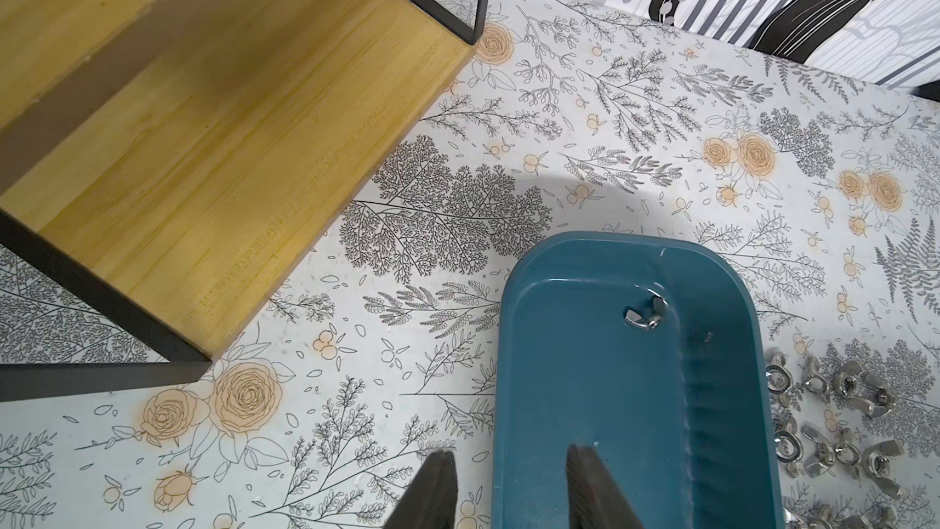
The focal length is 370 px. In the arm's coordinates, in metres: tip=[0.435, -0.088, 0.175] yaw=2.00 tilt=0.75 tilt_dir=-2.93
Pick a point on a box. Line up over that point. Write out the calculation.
Box: pixel (588, 379)
Going straight down, the gripper lands at: (458, 400)
Error right in the image ≈ 0.091 m
Error up in the image ≈ 0.012 m
Image right, in the arm's axes = (cos(yaw), sin(yaw)) = (cos(2.00), sin(2.00)) = (-0.416, 0.909)
Image up, in the arm's axes = (-sin(yaw), cos(yaw)) = (-0.909, -0.416)
Move = error right * image right + error up * image up = 0.091 * (-0.416, 0.909) + 0.012 * (-0.909, -0.416) = (-0.049, 0.078) m
Goal = tip + move = (0.435, -0.088) + (-0.049, 0.078) = (0.386, -0.010) m
Length of the move = sqrt((-0.049)^2 + 0.078^2) = 0.092 m
Already lined up (within 0.02 m)? 0.092 >= 0.02, so no
